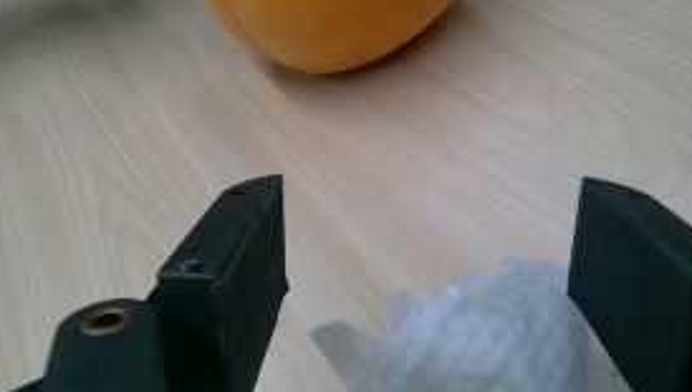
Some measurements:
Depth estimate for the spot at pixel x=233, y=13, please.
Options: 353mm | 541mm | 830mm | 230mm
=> 230mm
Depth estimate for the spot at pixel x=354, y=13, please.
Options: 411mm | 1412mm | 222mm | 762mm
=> 222mm
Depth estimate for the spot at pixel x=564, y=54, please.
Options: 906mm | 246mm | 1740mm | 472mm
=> 246mm
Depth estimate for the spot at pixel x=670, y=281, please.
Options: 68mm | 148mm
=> 68mm
